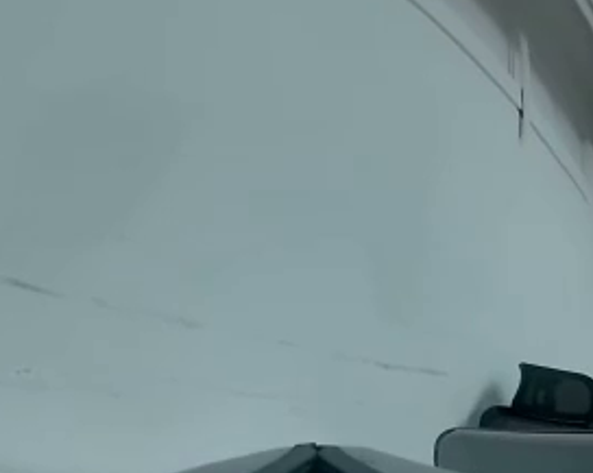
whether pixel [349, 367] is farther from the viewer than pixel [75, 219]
Yes.
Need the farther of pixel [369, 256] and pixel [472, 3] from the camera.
Pixel [472, 3].
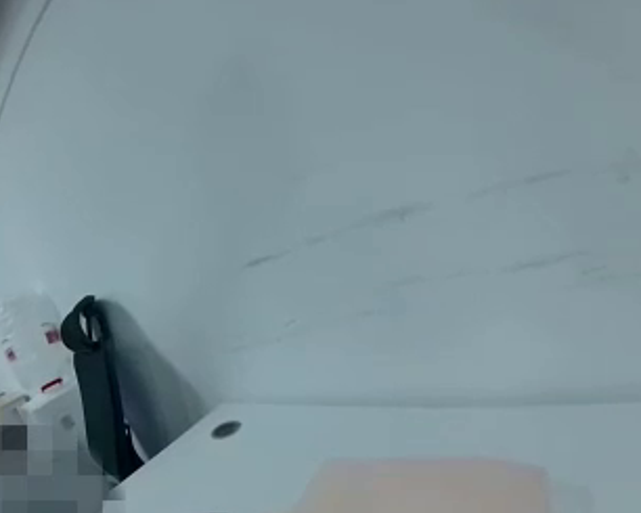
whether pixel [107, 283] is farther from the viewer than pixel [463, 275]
Yes.
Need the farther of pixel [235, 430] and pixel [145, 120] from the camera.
Pixel [145, 120].
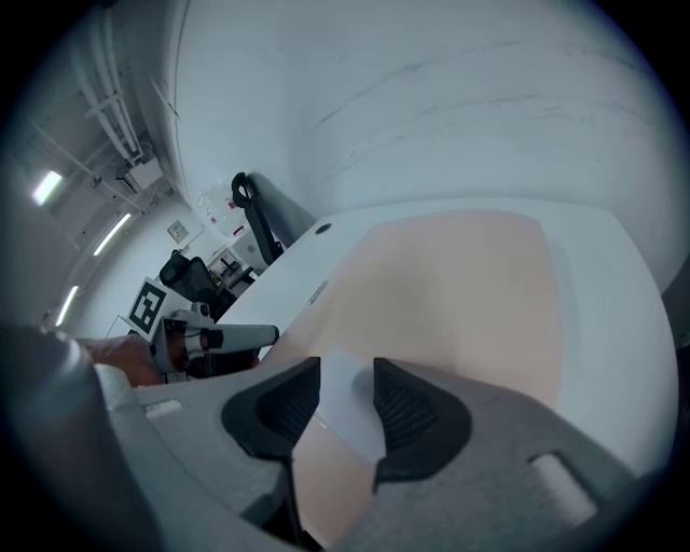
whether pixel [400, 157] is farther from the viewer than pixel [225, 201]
No.
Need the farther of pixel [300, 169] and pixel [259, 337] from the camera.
Pixel [300, 169].
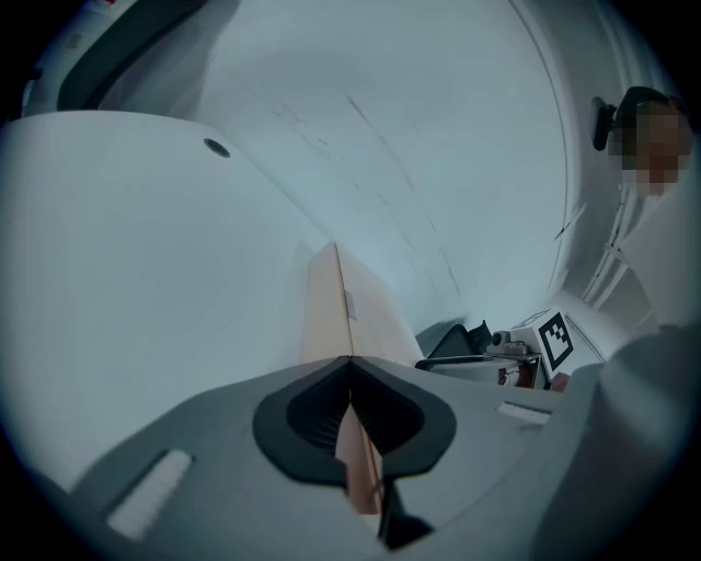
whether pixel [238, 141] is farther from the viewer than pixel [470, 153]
No.
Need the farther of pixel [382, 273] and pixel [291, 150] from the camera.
Pixel [382, 273].
